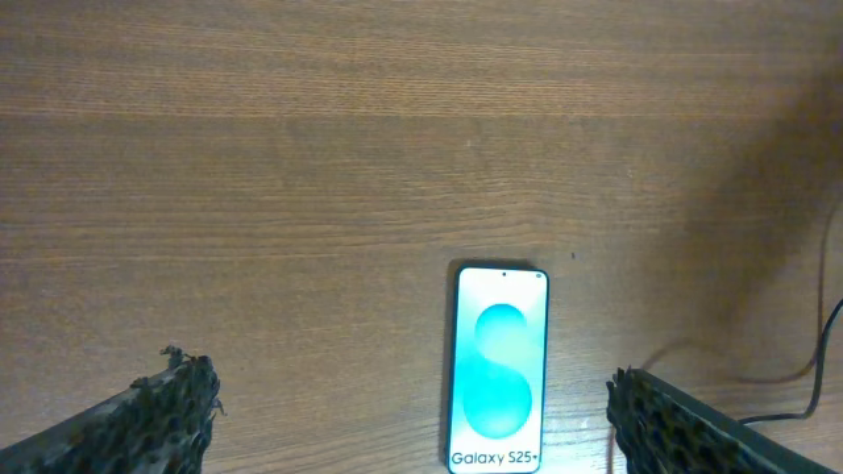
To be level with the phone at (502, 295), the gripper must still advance 209 mm.
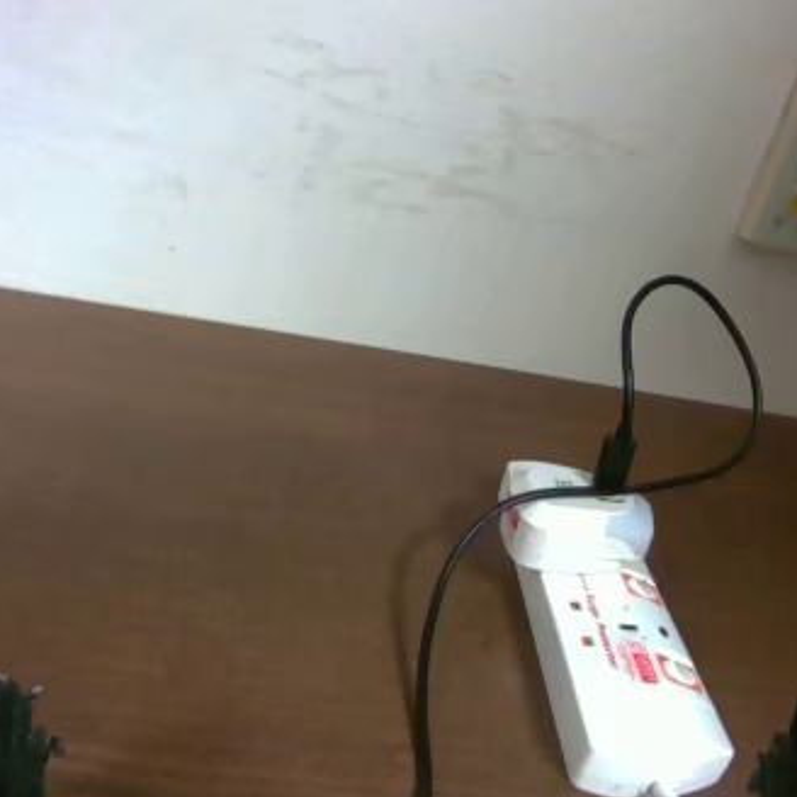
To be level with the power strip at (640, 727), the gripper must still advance 157 mm.
